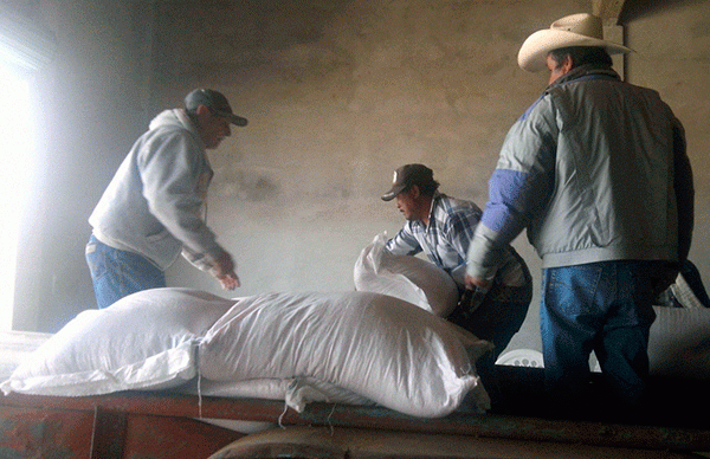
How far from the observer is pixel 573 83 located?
6.41 ft

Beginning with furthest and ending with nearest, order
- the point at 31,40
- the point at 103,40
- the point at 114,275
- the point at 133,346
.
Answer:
the point at 103,40, the point at 31,40, the point at 114,275, the point at 133,346

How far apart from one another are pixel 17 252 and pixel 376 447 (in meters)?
3.94

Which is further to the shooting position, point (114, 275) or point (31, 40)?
point (31, 40)

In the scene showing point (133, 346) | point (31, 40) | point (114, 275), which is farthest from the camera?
point (31, 40)

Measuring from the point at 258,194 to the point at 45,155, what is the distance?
174 centimetres

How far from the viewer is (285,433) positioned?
4.62 feet

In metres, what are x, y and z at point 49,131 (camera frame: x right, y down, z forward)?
(-2.26, -0.72, 4.68)

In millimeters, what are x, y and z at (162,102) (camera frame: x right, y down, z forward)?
(-1793, -1186, 5910)

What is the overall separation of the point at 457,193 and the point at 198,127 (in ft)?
9.52

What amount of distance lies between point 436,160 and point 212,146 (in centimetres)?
279

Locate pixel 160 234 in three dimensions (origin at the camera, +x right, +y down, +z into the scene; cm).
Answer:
(-80, 2, 262)

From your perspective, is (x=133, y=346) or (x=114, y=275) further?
(x=114, y=275)

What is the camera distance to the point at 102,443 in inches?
59.1

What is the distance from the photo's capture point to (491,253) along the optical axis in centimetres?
198

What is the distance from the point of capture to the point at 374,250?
8.37 feet

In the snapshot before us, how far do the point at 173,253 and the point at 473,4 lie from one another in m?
3.91

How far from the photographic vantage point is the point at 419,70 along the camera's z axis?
550 cm

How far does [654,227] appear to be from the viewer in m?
1.82

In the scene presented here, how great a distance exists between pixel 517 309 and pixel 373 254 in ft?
2.21

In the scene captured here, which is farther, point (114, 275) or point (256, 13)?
point (256, 13)

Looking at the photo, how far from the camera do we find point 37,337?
7.27 feet

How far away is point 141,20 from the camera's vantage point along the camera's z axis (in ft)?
19.3
